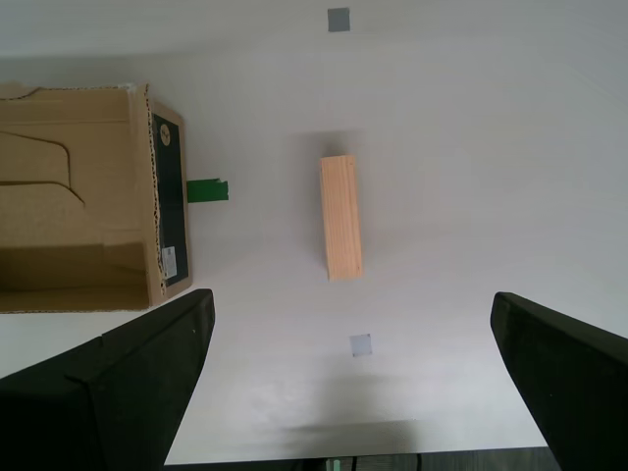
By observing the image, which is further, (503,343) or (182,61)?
(182,61)

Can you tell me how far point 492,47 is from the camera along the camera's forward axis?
429 millimetres

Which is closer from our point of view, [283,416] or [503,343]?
[503,343]

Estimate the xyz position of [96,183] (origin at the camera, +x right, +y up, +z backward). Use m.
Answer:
(-0.257, 0.063, -0.436)

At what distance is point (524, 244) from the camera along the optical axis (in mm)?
446

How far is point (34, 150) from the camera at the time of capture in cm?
43.1

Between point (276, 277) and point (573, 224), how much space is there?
35.5 cm

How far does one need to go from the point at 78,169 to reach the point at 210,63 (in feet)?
0.639

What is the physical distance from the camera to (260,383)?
463 mm

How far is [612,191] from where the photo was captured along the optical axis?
0.440 m

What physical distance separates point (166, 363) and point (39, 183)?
46.5cm

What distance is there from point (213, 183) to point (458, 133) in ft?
0.951

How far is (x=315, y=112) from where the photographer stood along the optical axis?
0.439 metres

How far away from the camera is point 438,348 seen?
45.8 cm

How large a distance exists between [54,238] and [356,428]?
1.389 ft

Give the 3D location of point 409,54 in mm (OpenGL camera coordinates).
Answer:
(102, 208, -432)

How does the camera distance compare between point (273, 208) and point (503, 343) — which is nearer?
point (503, 343)

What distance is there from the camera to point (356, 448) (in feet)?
1.533

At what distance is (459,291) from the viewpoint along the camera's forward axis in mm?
453

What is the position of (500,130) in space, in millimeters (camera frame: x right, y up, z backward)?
(208, 123, -437)

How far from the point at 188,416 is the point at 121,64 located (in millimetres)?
429
